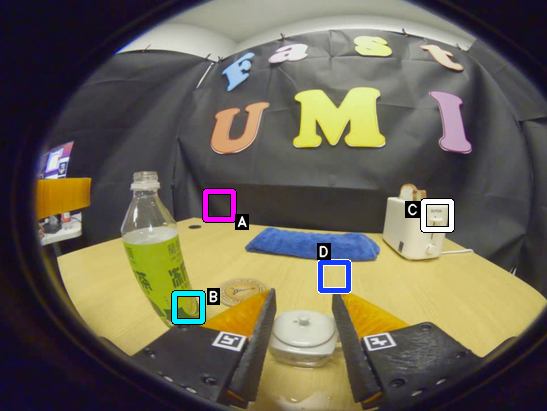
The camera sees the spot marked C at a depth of 32.5 cm.
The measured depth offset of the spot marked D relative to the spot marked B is 17.7 cm.
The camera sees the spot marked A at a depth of 94.3 cm.
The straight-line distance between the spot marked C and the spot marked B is 52.1 cm.
